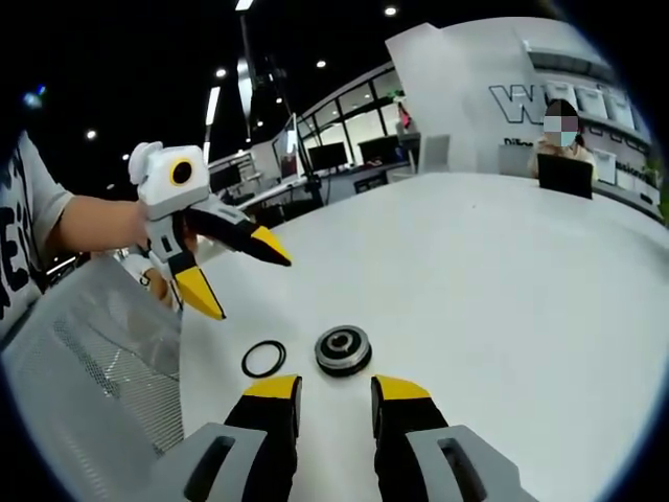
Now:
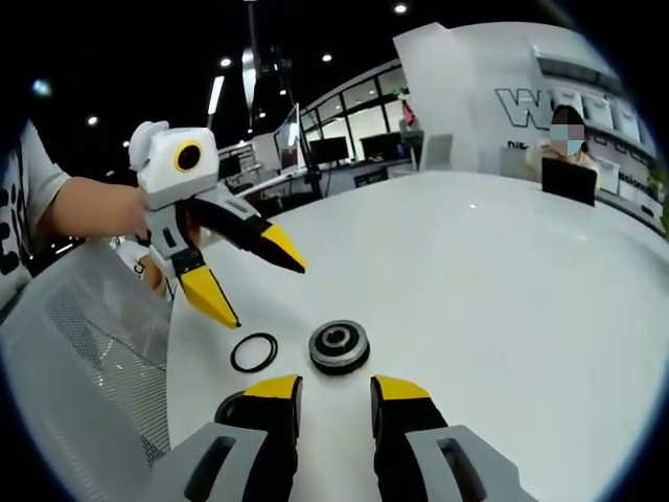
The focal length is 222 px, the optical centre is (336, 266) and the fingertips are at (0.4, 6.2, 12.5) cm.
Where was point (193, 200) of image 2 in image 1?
[189, 210]
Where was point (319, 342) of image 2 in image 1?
[324, 346]
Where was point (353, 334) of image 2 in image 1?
[356, 338]
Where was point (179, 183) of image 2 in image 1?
[175, 196]
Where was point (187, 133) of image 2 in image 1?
[179, 151]
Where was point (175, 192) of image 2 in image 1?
[172, 204]
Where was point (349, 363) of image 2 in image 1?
[352, 365]
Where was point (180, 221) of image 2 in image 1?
[177, 229]
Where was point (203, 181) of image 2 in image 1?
[196, 193]
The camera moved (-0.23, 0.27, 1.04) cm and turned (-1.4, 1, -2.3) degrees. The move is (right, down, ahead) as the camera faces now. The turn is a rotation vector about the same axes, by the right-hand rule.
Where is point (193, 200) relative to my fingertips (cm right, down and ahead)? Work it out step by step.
In image 1: (189, 210)
Lens distortion: too large to triangulate
Depth by eye ≈ 17.6 cm
Right of the camera ≈ -13.9 cm
Down from the camera ≈ -6.4 cm
Offset = (right, down, depth) - fingertips = (-13.9, -6.4, 17.6) - (0.4, 6.2, 12.5) = (-14.3, -12.6, 5.1) cm
If I closed now, would that point be between the fingertips? no
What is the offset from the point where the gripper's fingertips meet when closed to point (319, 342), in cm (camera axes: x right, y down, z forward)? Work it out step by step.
In image 1: (324, 346)
Lens distortion: small
With the camera's turn undone = (324, 346) rotated by (1.4, -1, 2.3) degrees = (317, 339)
Parallax in y = 339 - 342 = -3 px, too small to triangulate
Depth by eye ≈ 14.9 cm
Right of the camera ≈ -1.2 cm
Down from the camera ≈ 5.4 cm
Offset = (right, down, depth) - fingertips = (-1.2, 5.4, 14.9) - (0.4, 6.2, 12.5) = (-1.6, -0.8, 2.4) cm
If I closed now, would that point be between the fingertips? no
